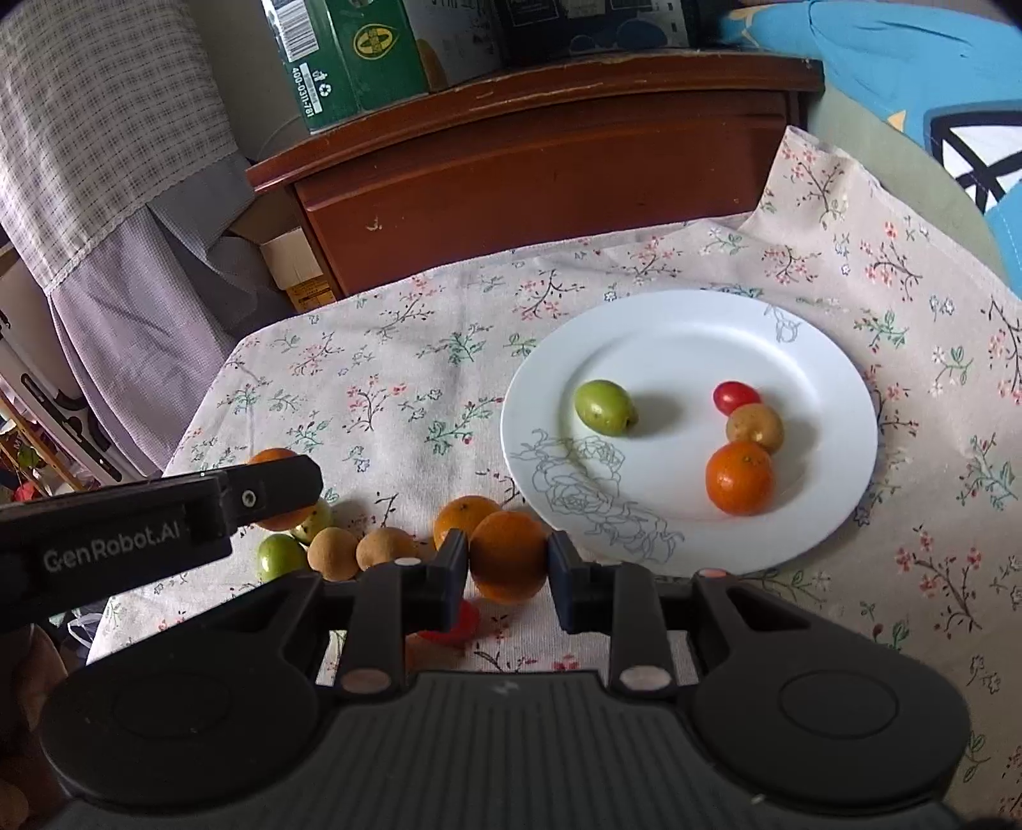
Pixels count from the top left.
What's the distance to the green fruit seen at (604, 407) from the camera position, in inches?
9.0
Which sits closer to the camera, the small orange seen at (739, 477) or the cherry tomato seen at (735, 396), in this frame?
small orange
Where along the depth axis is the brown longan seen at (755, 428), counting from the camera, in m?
0.195
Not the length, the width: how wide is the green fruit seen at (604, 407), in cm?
2.7
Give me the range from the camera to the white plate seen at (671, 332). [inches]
11.3
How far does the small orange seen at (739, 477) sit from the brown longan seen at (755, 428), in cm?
3.1
